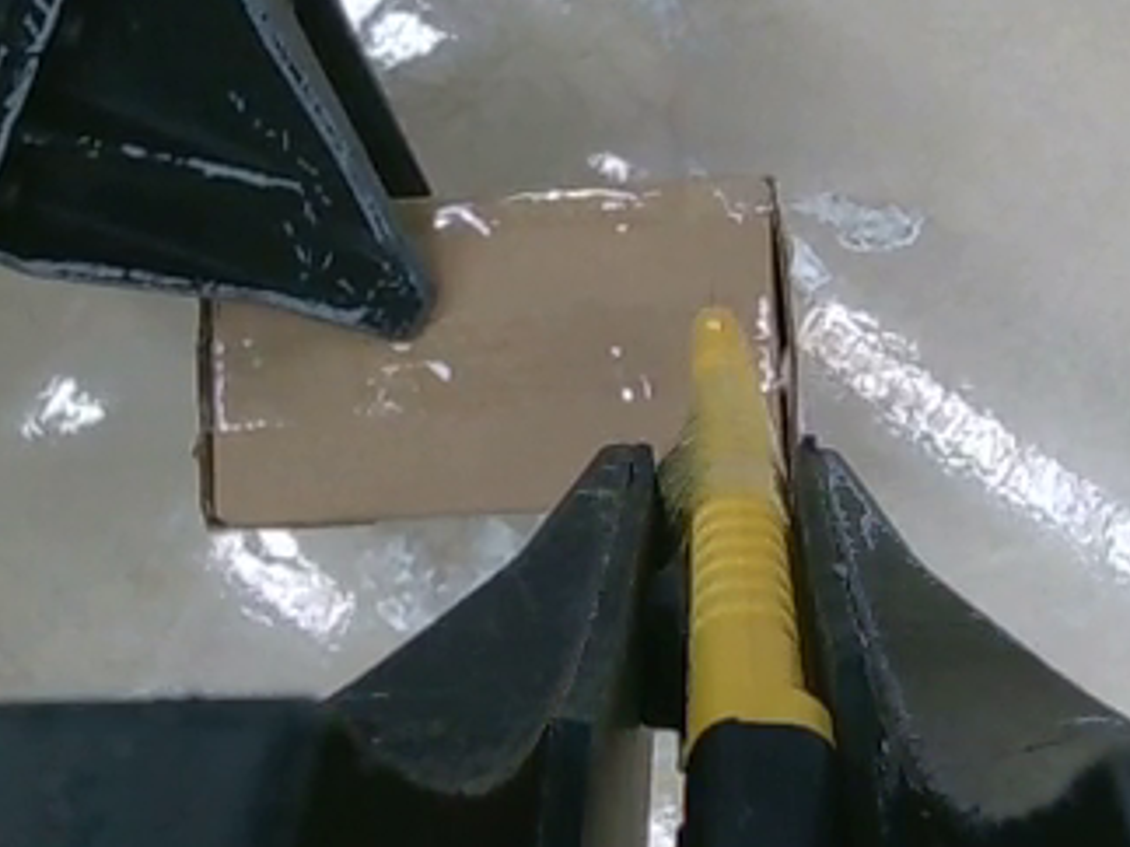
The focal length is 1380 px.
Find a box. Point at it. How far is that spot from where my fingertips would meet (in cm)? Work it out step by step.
Where the fingertips would meet: at (725, 478), depth ~ 14.9 cm
Box: at (551, 358), depth ~ 25.8 cm
Ahead = object depth - fingertip depth = 25.8 - 14.9 = 10.9 cm
Right of the fingertips ~ -3.4 cm
Down from the fingertips ~ -0.9 cm
Total distance = sqrt(ahead**2 + right**2 + down**2) = sqrt(10.9**2 + (-3.4)**2 + (-0.9)**2) = 11.5 cm
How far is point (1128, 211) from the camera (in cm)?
35.8
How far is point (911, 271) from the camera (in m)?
0.36
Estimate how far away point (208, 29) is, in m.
0.21
